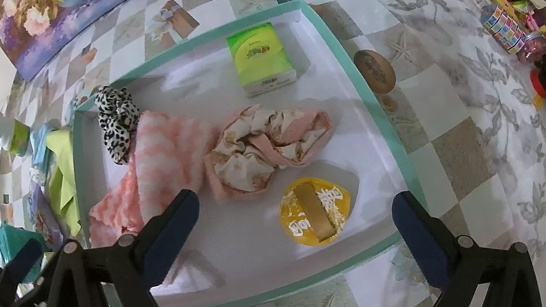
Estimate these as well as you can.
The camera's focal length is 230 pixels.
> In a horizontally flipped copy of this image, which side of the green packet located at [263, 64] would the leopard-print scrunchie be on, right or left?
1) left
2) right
2
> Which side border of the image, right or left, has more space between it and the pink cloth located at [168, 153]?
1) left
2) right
2
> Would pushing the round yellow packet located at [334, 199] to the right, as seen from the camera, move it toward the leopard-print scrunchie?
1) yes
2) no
2
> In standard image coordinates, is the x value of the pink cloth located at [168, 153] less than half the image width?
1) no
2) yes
2
